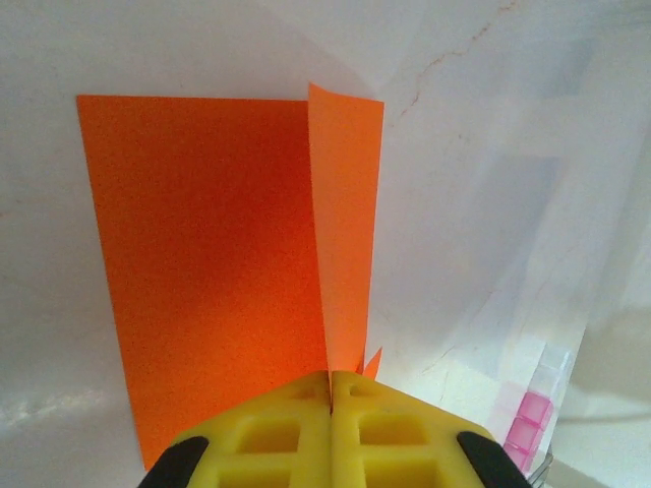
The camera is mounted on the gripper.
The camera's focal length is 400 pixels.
Question: left shift needed to align gripper with the small pink strip at (x=521, y=427)? (yes/no)
Answer: no

Question: How far should the fingers shift up or down, in the wrist frame, to be in line with the small pink strip at (x=521, y=427)?
Answer: down: 10.7 inches

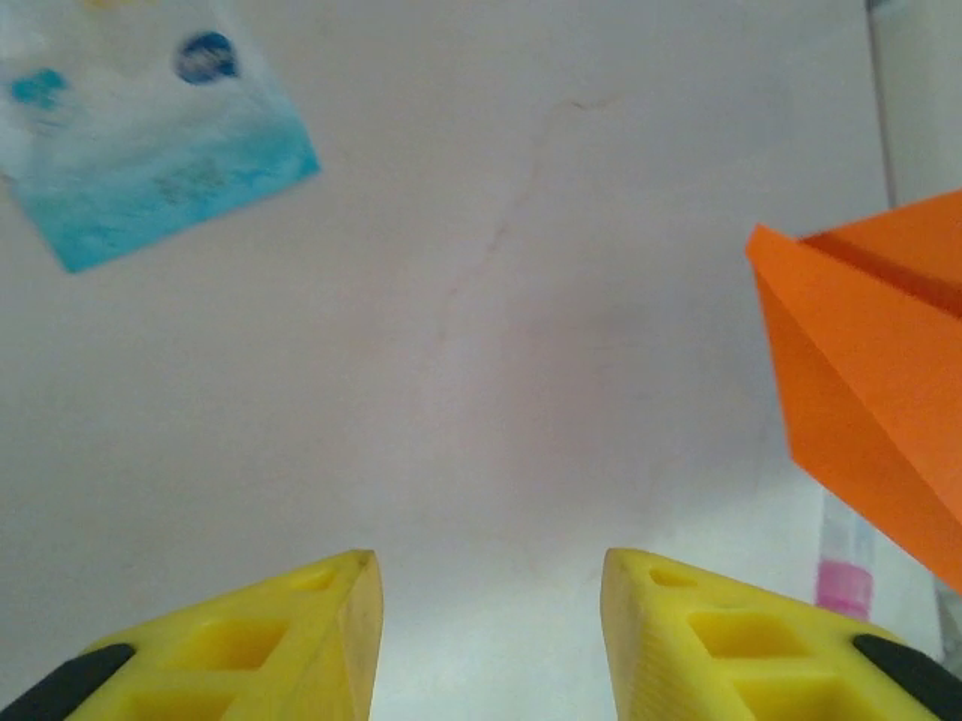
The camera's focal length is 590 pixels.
Question: left shift needed to align gripper with the orange plane? (yes/no)
Answer: no

Question: How far should the fingers shift up or down, in the wrist frame, to be in line with the light-blue packet?
Answer: up: 2.0 inches

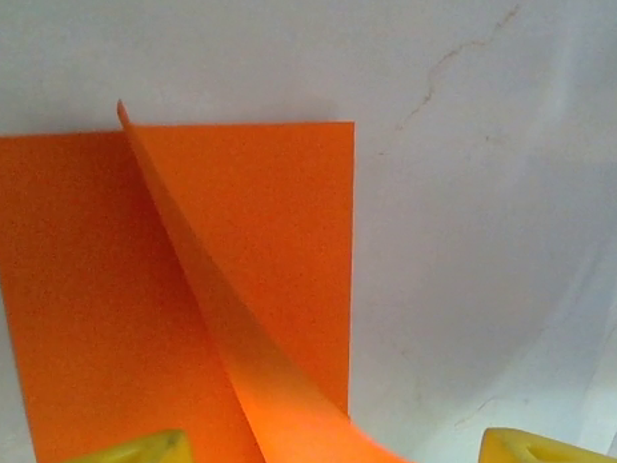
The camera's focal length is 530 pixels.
Question: left shift needed to align gripper with the sheet at (x=101, y=303)? (yes/no)
Answer: yes

Question: How far should the fingers shift up or down, in the wrist frame, to be in line with the sheet at (x=101, y=303)?
Answer: up: 0.4 inches

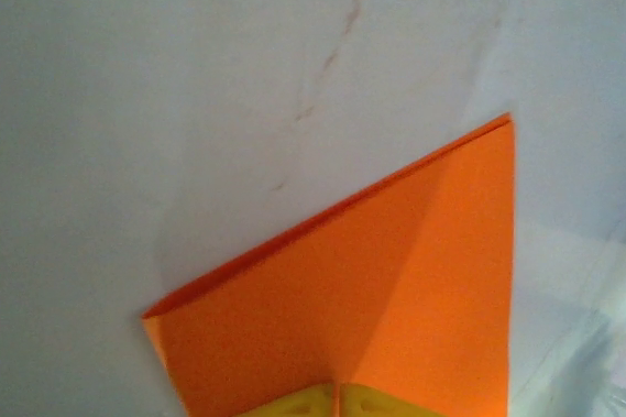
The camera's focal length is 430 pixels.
Question: left shift needed to align gripper with the orange sheet at (x=393, y=300)? (yes/no)
Answer: no

Question: How far should the fingers shift up or down, in the wrist frame, to be in line with the orange sheet at (x=393, y=300)?
Answer: up: 0.7 inches

